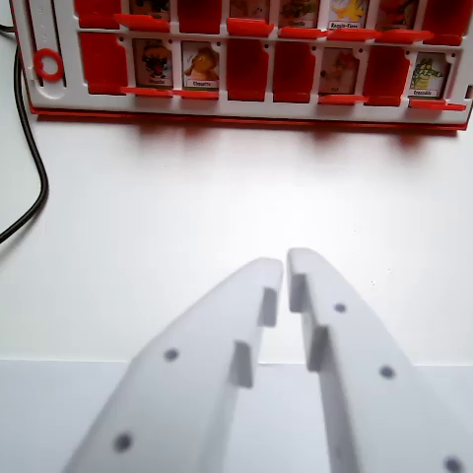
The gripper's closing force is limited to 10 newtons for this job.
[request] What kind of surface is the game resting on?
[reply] A plain white surface
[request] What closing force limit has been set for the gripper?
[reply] 10 newtons
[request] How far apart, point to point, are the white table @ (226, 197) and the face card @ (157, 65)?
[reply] 0.102 m.
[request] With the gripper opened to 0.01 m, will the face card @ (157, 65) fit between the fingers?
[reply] No.
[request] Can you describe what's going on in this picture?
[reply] A red and white game board with flaps and small character cards sits at the top of a plain white surface. A black cable curves along the left side, and the two pale gripper fingers reach in from the bottom, nearly touching at their tips and holding nothing.
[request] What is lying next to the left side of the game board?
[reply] A black cable is lying next to the left side of the board.
